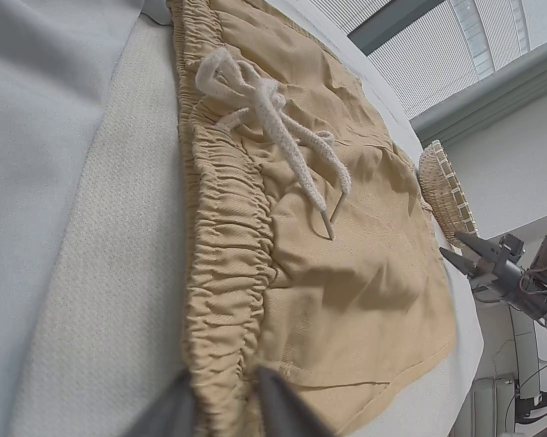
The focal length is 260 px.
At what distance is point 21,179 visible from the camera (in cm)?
5.4

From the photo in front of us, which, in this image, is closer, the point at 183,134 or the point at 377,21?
the point at 183,134

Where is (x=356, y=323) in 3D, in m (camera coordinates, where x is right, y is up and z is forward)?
(0.052, -0.062, 0.148)

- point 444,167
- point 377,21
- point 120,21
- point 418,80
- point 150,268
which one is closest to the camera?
point 150,268

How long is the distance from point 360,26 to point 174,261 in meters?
1.632

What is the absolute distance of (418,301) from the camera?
249 mm

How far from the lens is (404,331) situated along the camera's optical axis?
205 millimetres

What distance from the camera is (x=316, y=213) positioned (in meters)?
0.126

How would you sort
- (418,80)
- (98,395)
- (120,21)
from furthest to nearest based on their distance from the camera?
(418,80) > (120,21) > (98,395)

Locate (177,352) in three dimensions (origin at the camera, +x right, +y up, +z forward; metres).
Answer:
(-0.033, -0.048, 0.081)

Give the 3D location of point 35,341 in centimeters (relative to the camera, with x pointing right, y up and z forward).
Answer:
(-6.6, -3.5, 4.8)

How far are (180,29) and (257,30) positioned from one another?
0.063 m

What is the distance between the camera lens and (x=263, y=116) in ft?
0.353

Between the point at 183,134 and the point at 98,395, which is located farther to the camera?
the point at 183,134

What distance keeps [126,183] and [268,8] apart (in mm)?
326

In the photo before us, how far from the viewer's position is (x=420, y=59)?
1301 mm

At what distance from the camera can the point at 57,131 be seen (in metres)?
0.069

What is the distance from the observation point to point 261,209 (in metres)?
0.100

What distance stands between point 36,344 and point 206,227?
2.58 inches

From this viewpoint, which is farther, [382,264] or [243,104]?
[382,264]

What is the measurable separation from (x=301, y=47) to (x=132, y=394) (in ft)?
0.967

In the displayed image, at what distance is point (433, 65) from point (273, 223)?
182.1 cm

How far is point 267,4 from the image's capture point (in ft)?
0.924
